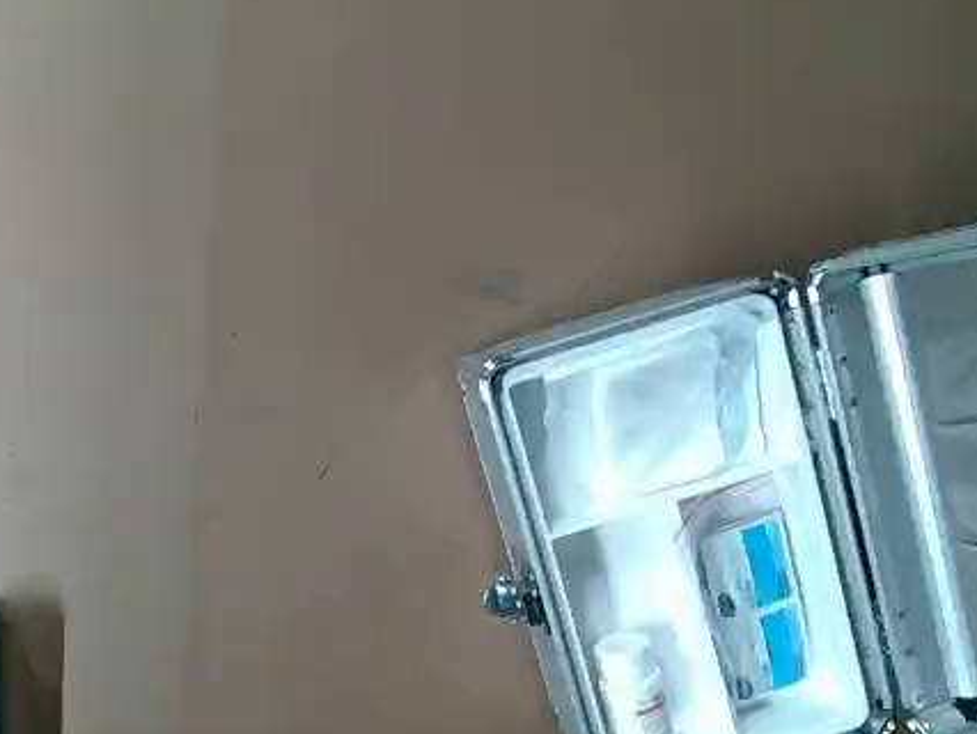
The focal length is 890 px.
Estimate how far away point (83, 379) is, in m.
0.54
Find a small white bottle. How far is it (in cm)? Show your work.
Location: (631, 680)
Opposite edges: (606, 700), (664, 686)
Size in the image = √((664 - 606)² + (700 - 686)²) = 60 px
Real size ≈ 3.1 cm
Depth = focal length · real size / size in the image = 890 · 3.1 / 60 = 46.0 cm
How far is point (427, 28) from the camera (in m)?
0.52
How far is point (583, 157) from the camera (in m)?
0.53
